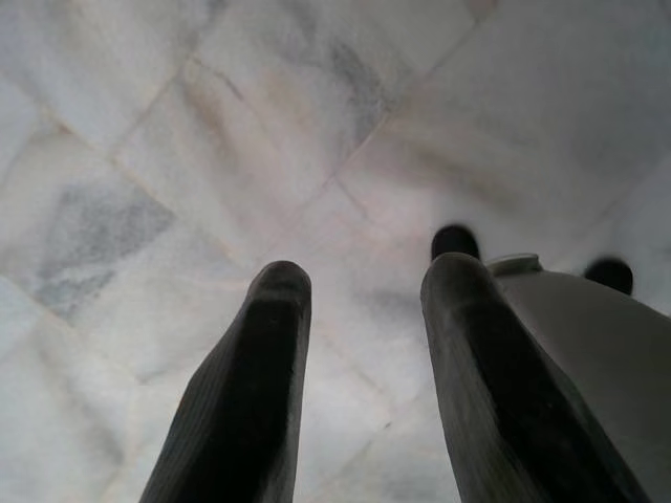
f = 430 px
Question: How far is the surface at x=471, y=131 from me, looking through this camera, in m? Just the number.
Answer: 0.610

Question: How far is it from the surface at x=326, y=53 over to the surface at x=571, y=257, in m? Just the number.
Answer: 0.455

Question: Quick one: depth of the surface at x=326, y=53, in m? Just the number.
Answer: 0.616

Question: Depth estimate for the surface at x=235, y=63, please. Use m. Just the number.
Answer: 0.625

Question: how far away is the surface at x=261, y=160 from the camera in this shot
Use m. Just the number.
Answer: 0.635

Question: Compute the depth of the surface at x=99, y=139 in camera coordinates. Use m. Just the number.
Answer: 0.650

